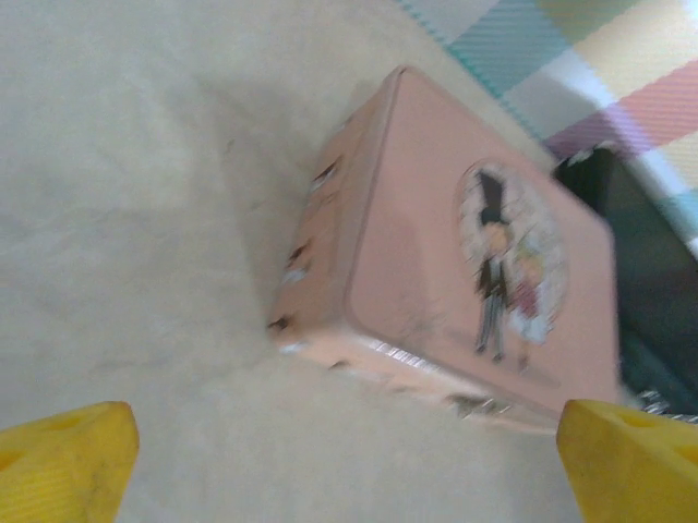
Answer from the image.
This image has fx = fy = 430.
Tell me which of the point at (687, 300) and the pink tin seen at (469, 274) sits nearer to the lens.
The pink tin seen at (469, 274).

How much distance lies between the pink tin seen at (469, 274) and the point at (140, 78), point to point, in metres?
Around 0.230 m.

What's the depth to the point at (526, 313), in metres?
Around 0.270 m.

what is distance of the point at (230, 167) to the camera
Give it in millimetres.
Around 277 mm.

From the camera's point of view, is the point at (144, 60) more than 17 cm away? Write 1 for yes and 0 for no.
1

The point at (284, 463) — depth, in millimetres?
Around 249 mm.

